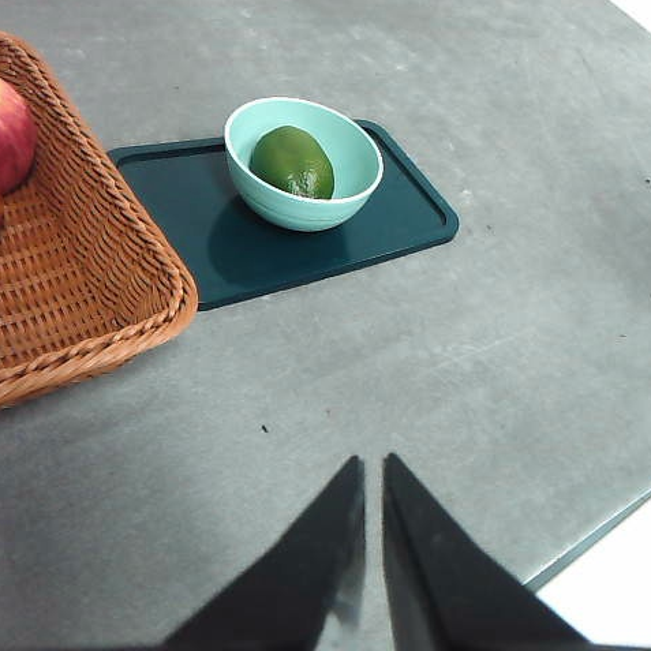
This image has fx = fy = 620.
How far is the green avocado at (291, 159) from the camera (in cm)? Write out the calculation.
Real size ≈ 6.1 cm
Opposite edges: (255, 148), (333, 173)
Apparent size = √((333 - 255)² + (173 - 148)²) = 82 px
Distance from the camera = focal length · real size / apparent size = 620 · 6.1 / 82 = 46.1 cm
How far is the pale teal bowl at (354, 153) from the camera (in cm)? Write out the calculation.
Real size ≈ 11.7 cm
Opposite edges: (243, 105), (353, 215)
Apparent size = √((353 - 243)² + (215 - 105)²) = 156 px
Distance from the camera = focal length · real size / apparent size = 620 · 11.7 / 156 = 46.5 cm
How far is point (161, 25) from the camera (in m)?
0.618
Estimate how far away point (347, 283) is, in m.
0.475
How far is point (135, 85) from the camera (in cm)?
54.8
